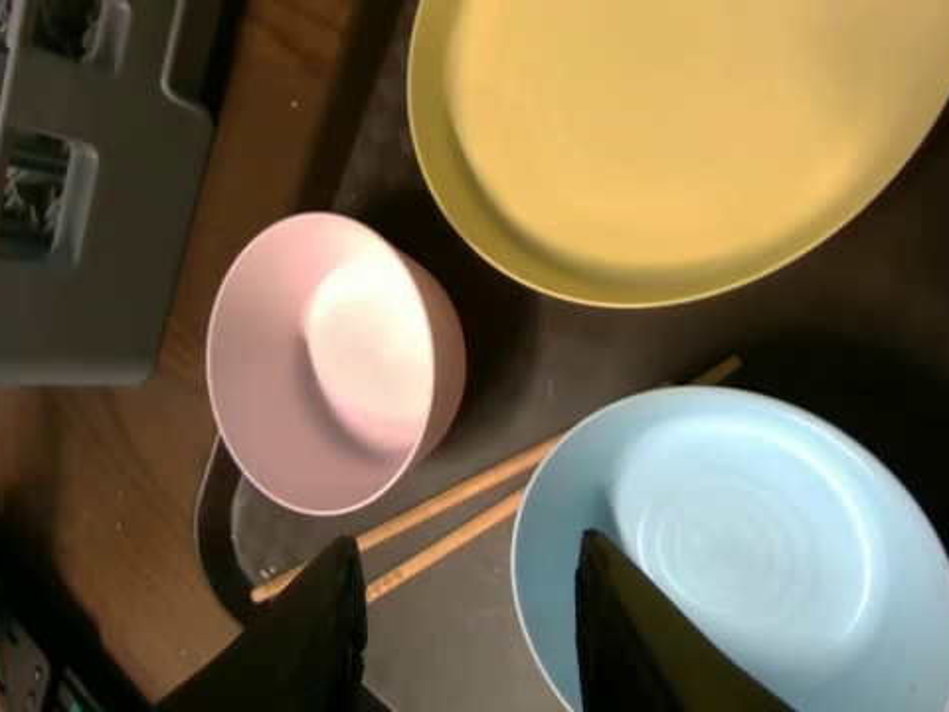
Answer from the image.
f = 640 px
Would you need to slide right to line up with the black tray @ <912, 333>?
Answer: Yes.
What two moves in the plane perpendicular to the gripper's axis would put the TCP in line with the yellow plate @ <657, 137>?
Answer: Right by 7.1 centimeters and up by 4.6 centimeters.
What forward distance along the tool axis separates the fingertips from the yellow plate @ <657, 137>?
Answer: 17.1 centimeters.
what is distance of the black tray @ <912, 333> to the camera
Answer: 19.5 centimeters.
